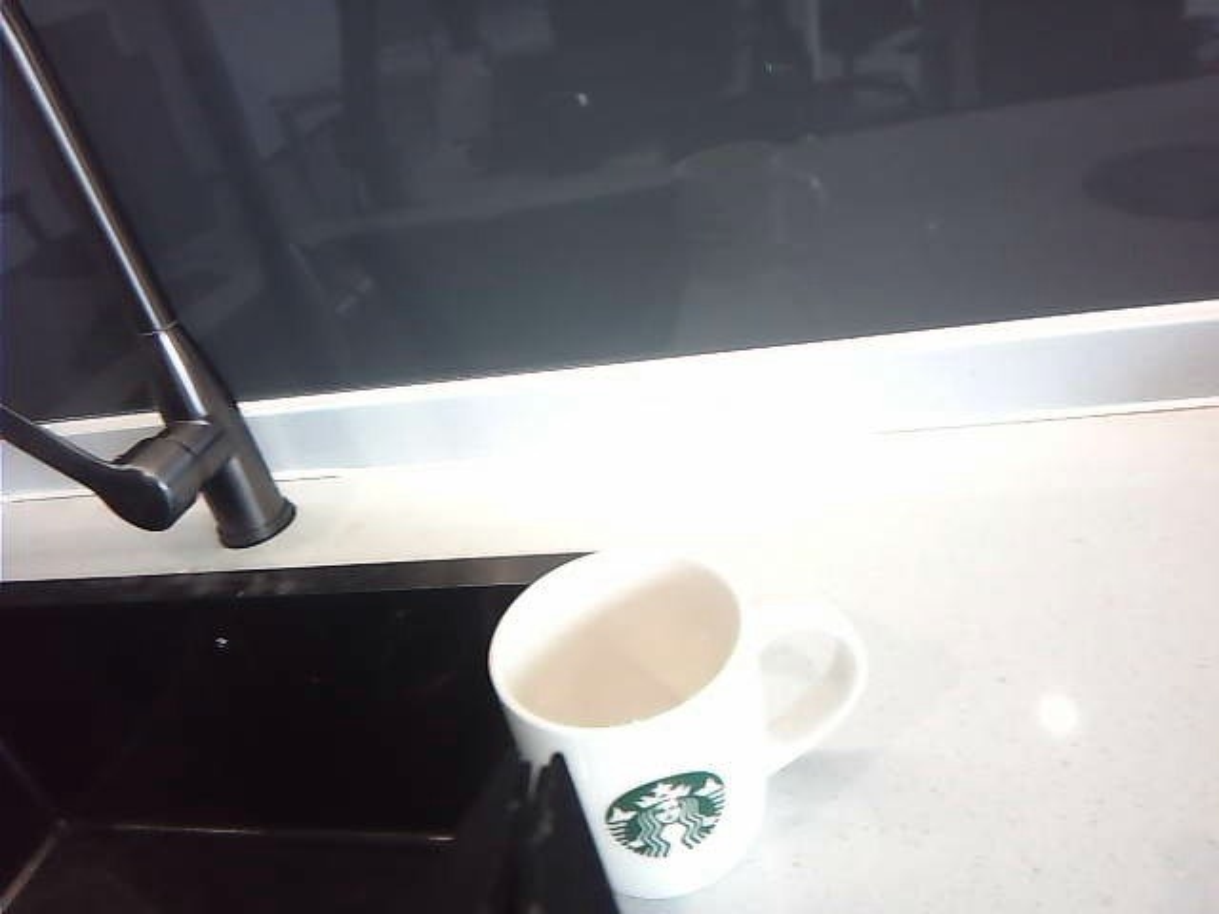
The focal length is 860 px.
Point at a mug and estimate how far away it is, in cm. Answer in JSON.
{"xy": [639, 732], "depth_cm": 24.9}
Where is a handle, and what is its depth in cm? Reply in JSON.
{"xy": [816, 686], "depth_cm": 34.4}
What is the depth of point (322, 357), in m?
0.572
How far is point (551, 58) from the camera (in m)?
0.442
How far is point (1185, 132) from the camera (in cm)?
41.5
